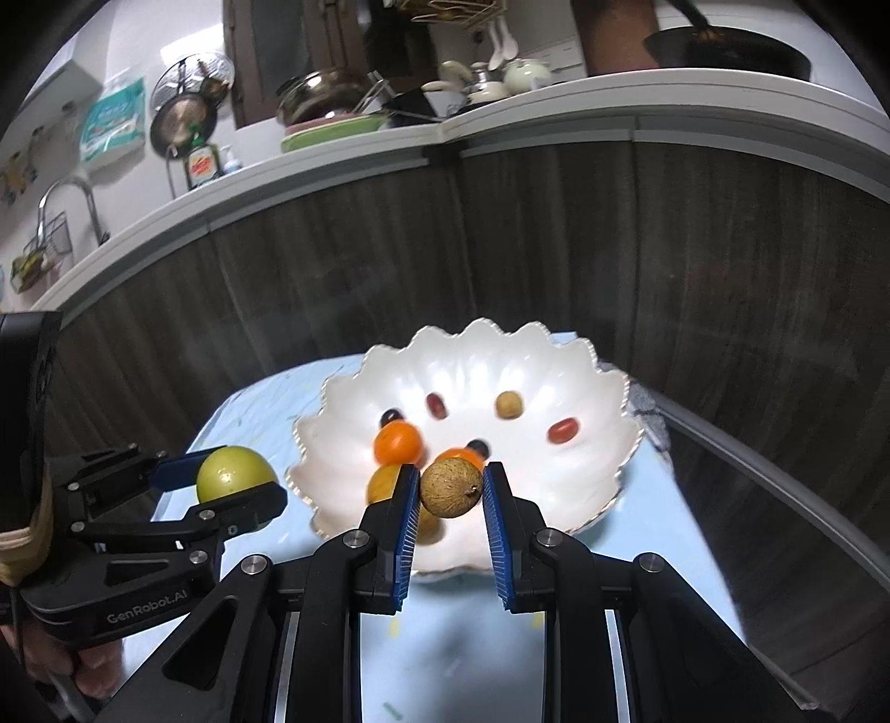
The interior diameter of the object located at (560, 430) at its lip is 27.1 centimetres.
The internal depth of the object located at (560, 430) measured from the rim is 6.0 centimetres.
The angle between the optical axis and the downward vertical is 58 deg.
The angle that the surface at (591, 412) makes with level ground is 54 deg.
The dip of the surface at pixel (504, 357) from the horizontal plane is 50 deg.
